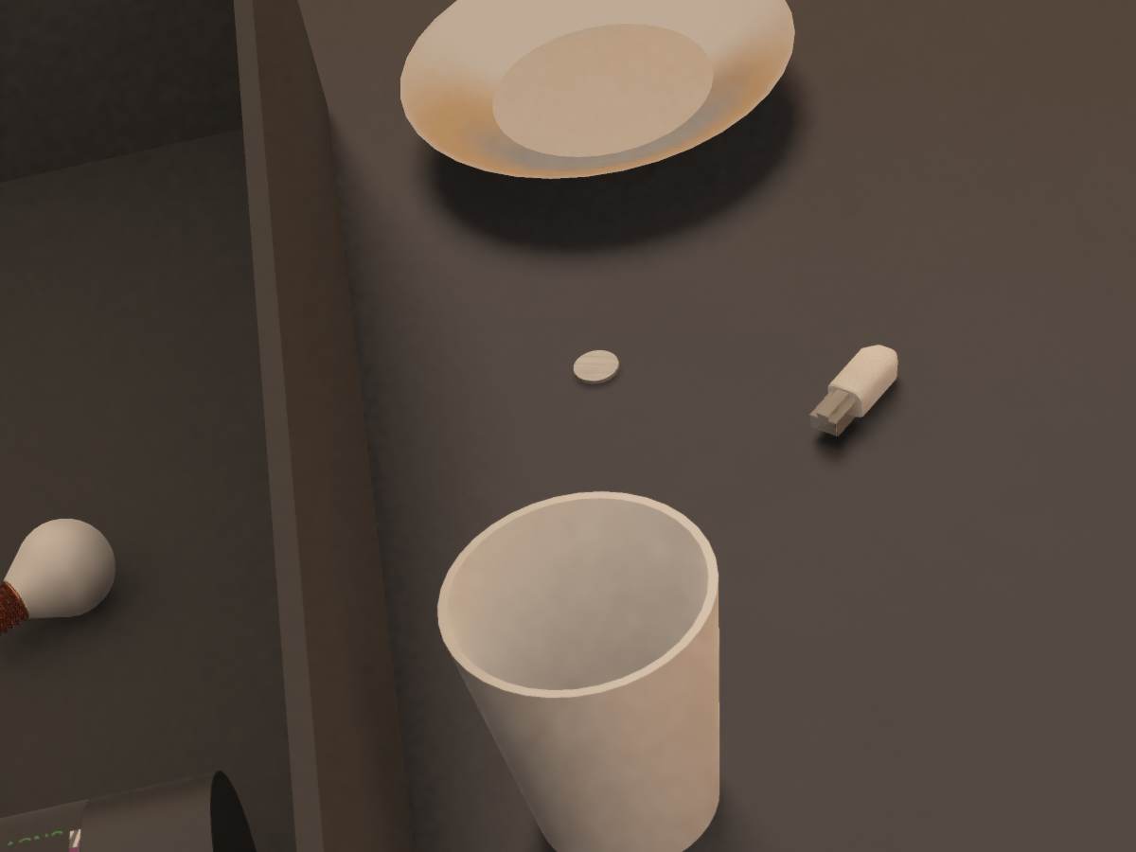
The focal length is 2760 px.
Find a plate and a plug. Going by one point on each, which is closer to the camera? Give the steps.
Plate: at (590, 79), depth ~ 122.6 cm
Plug: at (856, 389), depth ~ 103.0 cm
Compare the depths: 103.0 < 122.6
Closer: plug
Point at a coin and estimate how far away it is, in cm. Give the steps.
Pixel: (595, 366)
Edges: (573, 367), (618, 367)
Size in the image = 618 - 573 = 45 px
Physical size ~ 1.8 cm
Depth = focal length * physical size / size in the image = 2760 * 1.8 / 45 = 110.4 cm
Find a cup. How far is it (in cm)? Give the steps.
Pixel: (587, 628)
Edges: (459, 671), (718, 671)
Size in the image = 718 - 459 = 259 px
Physical size ~ 8.2 cm
Depth = focal length * physical size / size in the image = 2760 * 8.2 / 259 = 87.4 cm
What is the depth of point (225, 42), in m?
1.22
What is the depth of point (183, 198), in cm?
121.5
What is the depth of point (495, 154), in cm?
118.1
